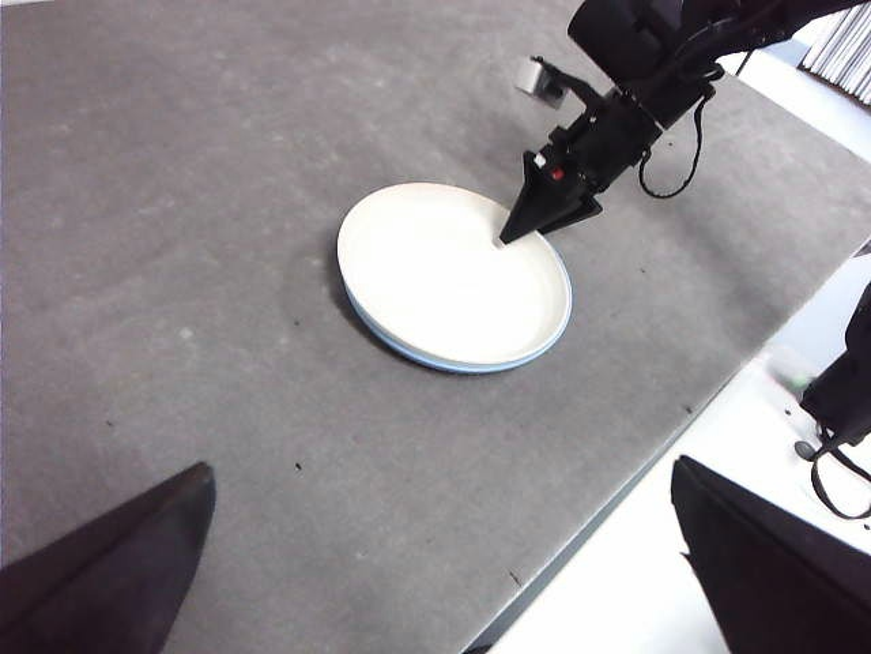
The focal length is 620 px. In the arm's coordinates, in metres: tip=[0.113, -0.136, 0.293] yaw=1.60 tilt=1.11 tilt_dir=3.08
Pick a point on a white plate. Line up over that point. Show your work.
White plate: pixel (442, 273)
Going straight down, the gripper lands: below the picture
Error right in the picture ≈ 0.043 m
Error up in the picture ≈ 0.340 m
Picture right, in the arm's axes = (cos(yaw), sin(yaw)) = (cos(1.60), sin(1.60)) = (-0.029, 1.000)
Picture up, in the arm's axes = (-sin(yaw), cos(yaw)) = (-1.000, -0.029)
Move = error right · picture right + error up · picture up = 0.043 · (-0.029, 1.000) + 0.340 · (-1.000, -0.029) = (-0.341, 0.033) m
New position = tip + move = (0.113, -0.136) + (-0.341, 0.033) = (-0.228, -0.103) m
Distance to move = √((-0.341)² + 0.033²) = 0.343 m
Lined up to begin with (within 0.02 m)? 0.343 ≥ 0.02, so no
